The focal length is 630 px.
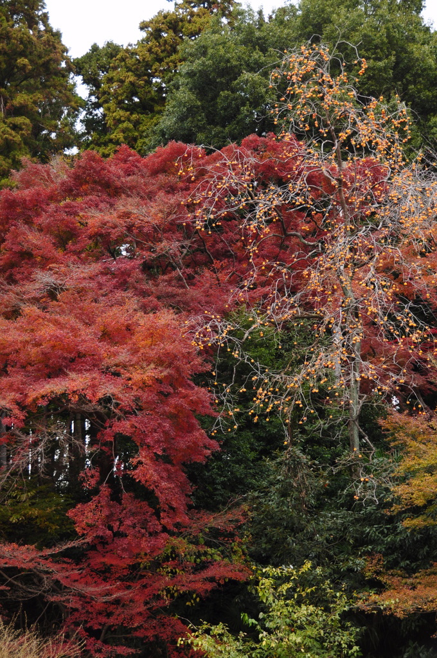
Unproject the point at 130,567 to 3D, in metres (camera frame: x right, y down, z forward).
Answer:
(-1.25, 3.38, 8.98)

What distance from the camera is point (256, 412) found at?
11211 millimetres

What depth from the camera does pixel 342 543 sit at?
8680 mm

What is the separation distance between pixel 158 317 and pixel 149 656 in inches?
191

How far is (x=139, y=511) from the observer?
8.30 meters

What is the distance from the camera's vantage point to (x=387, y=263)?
1124cm

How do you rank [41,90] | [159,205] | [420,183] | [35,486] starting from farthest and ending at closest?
[41,90], [159,205], [35,486], [420,183]

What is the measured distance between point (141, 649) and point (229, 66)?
46.3 ft

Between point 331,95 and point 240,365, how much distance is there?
4.73m

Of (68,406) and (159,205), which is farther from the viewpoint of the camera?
(159,205)

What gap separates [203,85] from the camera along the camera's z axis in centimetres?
1725

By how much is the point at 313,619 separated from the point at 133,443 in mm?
4412

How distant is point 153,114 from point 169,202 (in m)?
10.5

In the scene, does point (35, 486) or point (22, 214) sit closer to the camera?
point (35, 486)

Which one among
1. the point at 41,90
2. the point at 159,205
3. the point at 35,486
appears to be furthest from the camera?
the point at 41,90

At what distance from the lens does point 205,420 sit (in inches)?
414

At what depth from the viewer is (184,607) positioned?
9.71 meters

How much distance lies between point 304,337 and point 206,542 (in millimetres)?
4274

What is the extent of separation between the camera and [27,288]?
9.70 meters

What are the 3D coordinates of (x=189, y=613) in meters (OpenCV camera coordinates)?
(-0.44, 4.36, 9.74)

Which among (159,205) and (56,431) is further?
(159,205)

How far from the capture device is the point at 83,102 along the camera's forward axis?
22.8 meters

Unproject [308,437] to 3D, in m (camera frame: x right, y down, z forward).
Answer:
(1.42, 1.71, 10.04)
